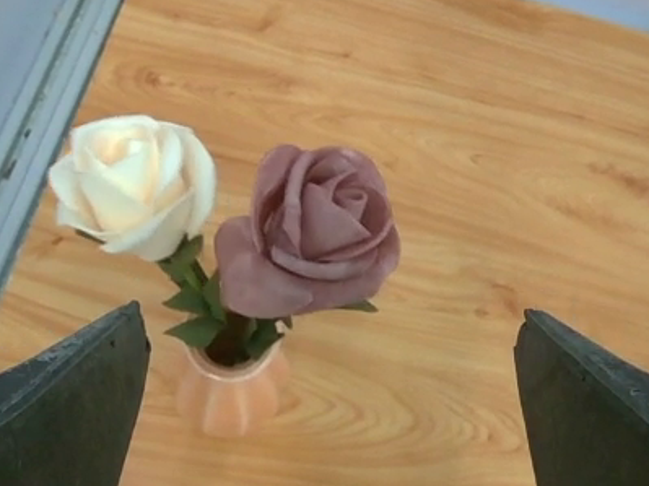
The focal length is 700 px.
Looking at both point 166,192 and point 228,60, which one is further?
point 228,60

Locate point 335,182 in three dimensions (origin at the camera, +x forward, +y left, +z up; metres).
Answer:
(0.194, -0.003, 0.017)

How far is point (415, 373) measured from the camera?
1.343 ft

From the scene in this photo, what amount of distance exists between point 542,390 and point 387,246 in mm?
77

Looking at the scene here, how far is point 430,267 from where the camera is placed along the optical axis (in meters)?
0.435

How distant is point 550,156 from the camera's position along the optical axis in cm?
47.6

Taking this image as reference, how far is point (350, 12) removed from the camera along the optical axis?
0.499 metres

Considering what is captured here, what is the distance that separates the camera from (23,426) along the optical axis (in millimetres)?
89

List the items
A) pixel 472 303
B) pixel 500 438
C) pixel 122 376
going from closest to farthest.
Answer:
pixel 122 376 < pixel 500 438 < pixel 472 303

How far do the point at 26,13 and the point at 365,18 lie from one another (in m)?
0.228

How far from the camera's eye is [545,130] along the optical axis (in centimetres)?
48.3

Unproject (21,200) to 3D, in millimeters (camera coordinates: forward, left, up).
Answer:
(423, 181, 25)

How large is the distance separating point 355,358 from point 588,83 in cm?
26.9

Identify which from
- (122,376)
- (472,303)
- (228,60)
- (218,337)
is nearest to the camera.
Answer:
(122,376)

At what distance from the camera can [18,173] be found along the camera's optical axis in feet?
1.473

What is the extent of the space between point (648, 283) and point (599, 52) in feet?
0.590

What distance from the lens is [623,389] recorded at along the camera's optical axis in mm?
99

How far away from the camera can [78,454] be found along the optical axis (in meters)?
0.109

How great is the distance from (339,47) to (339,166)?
31.3 centimetres

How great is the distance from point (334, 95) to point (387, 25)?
0.073m

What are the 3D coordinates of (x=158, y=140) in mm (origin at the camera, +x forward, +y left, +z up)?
(200, 47, 29)

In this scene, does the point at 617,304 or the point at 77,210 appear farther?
the point at 617,304

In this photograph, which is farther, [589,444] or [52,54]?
[52,54]
